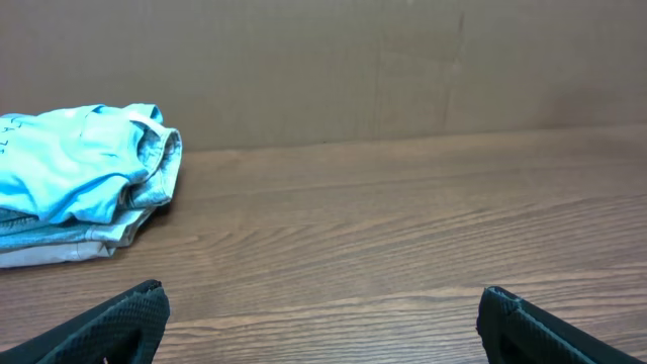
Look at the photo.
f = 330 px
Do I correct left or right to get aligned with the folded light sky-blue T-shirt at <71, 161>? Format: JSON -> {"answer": "left"}
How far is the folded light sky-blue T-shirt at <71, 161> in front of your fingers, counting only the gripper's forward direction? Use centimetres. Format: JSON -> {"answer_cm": 25.9}
